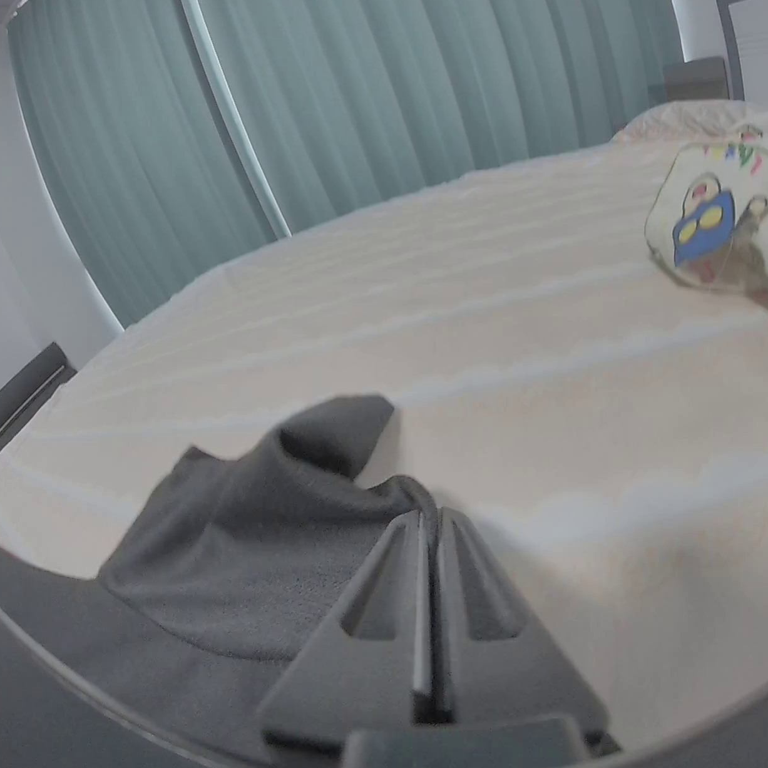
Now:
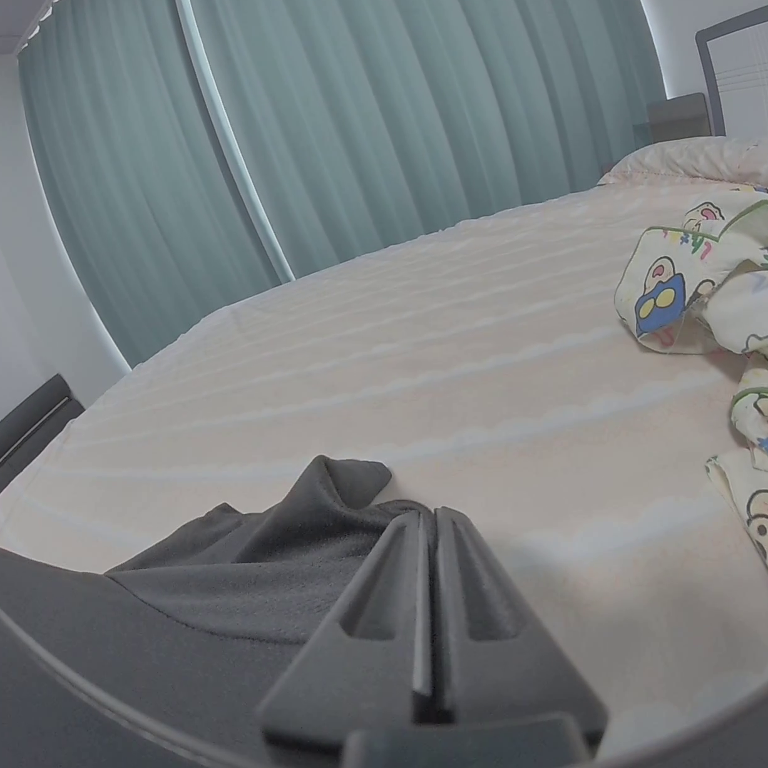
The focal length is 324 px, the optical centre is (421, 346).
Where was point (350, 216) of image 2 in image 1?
[351, 173]
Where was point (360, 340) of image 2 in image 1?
[355, 284]
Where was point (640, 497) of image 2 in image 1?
[699, 447]
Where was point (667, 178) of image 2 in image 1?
[685, 136]
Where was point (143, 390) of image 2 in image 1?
[131, 349]
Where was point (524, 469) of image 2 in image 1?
[549, 412]
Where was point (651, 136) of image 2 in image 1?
[667, 96]
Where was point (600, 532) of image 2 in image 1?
[654, 491]
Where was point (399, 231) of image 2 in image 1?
[400, 187]
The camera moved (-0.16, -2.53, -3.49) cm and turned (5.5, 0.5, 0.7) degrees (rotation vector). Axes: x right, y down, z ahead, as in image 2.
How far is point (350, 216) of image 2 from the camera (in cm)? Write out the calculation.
Match in image 1: (351, 173)
Lens distortion: too large to triangulate
Estimated depth ≈ 127.5 cm
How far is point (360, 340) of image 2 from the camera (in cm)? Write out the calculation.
Match in image 1: (355, 284)
Lens distortion: small
Corrected for the turn = (355, 284) rotated by (-5.5, -0.5, -0.7) degrees = (352, 316)
Shift in y = 316 − 340 = -24 px
Pixels from centre = 316 − 346 = -30 px
Depth = (focal length × move down − pixels from centre × move ahead) / shift = (324 × (-2.53) − (-30) × (-3.49)) / (-24) = (-819.72 − 104.7) / (-24) = -924.42 / (-24) = 38.5 cm
